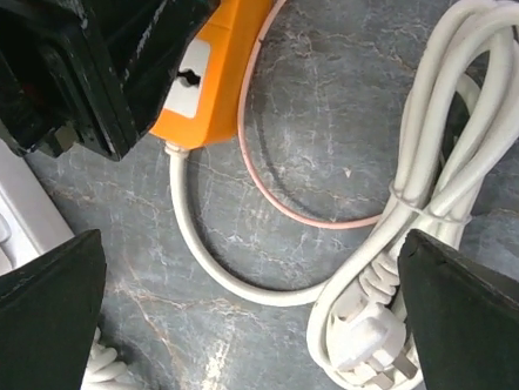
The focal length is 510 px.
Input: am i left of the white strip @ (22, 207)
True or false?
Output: False.
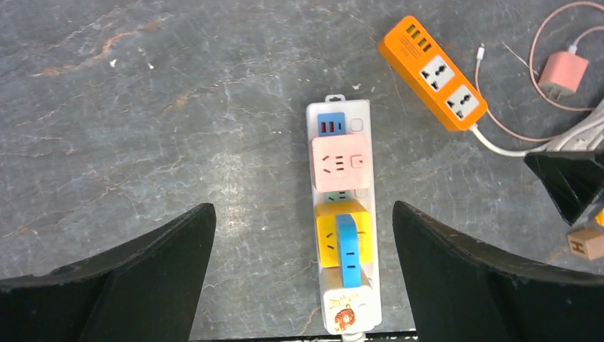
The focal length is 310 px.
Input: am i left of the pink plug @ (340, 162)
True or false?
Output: True.
